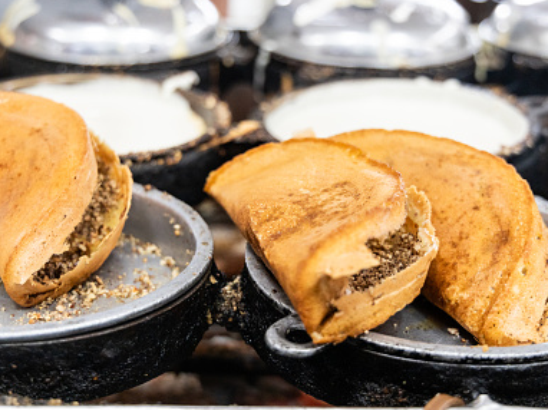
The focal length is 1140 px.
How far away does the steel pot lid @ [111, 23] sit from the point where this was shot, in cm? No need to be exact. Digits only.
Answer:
100
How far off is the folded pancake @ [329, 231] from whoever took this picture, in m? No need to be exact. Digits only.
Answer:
0.57
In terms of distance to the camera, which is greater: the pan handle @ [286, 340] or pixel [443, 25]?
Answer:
pixel [443, 25]
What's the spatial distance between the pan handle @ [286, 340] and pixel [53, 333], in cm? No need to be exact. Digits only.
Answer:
12
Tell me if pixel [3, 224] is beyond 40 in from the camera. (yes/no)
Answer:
no
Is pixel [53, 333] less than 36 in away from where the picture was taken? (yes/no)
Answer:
yes
